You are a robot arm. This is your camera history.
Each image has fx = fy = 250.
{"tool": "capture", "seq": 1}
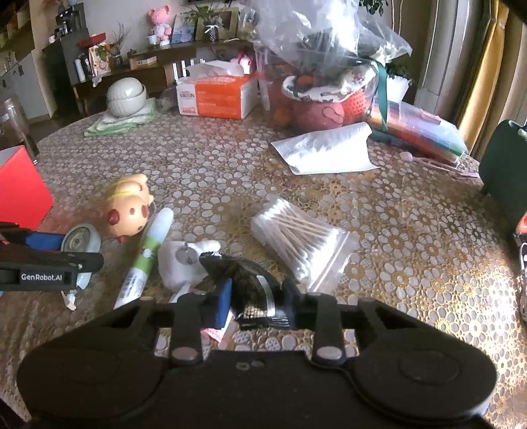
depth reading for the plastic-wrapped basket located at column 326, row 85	30.7 cm.
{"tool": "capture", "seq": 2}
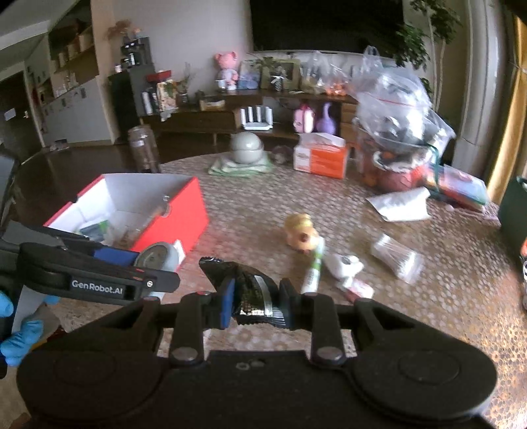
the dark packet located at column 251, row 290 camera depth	13.0 cm.
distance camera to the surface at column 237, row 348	28.5 cm.
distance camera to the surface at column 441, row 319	27.3 cm.
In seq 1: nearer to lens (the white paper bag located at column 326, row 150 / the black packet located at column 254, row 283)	The black packet.
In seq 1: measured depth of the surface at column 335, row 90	29.9 cm.
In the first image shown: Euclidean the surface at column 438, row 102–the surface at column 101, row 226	168.4 cm.
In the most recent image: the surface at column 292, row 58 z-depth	164.9 cm.
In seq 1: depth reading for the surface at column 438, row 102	104.9 cm.
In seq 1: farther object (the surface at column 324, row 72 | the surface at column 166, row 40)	The surface at column 166, row 40.
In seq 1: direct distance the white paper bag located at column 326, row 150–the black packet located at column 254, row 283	24.0 cm.
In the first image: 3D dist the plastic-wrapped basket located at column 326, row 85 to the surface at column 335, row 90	1.7 cm.
